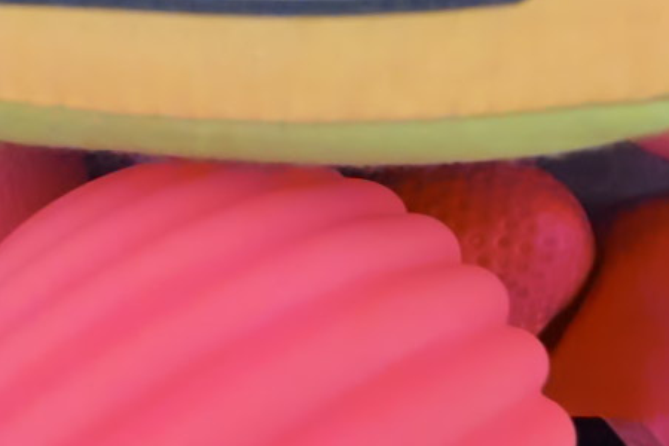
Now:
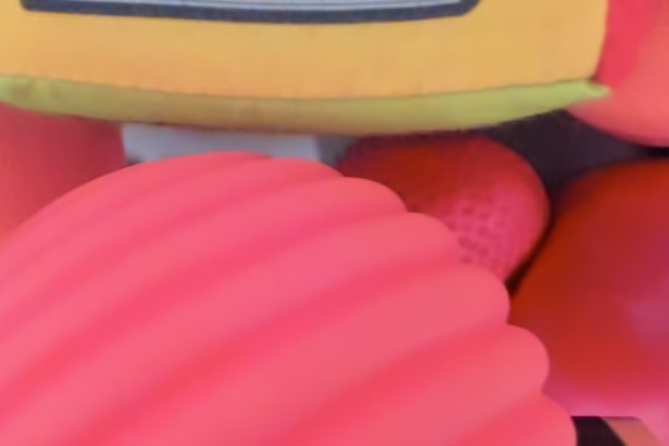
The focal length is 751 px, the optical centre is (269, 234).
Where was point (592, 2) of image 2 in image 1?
out of view
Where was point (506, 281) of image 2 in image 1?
[544, 331]
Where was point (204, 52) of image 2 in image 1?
[153, 58]
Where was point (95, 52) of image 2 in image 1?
[3, 58]
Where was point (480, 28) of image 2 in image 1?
[543, 23]
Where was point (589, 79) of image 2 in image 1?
out of view
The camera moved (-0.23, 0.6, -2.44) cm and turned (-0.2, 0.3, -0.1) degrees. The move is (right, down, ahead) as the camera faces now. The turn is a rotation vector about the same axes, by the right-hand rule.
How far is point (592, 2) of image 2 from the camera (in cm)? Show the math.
Same point in image 1: out of view, so can't triangulate
Depth by eye ≈ 8.2 cm
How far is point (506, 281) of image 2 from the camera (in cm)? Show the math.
Same point in image 1: (544, 331)
Lens distortion: small
Corrected for the turn = (544, 331) rotated by (0.2, -0.3, 0.1) degrees = (539, 329)
Shift in y = 329 - 281 = 48 px
Pixels from centre = 329 - 234 = 95 px
Depth = (focal length × move down - pixels from centre × move ahead) / shift = (751 × 0.6 - 95 × (-2.44)) / 48 = (450.6 - (-231.8)) / 48 = 682.4 / 48 = 14.2 cm
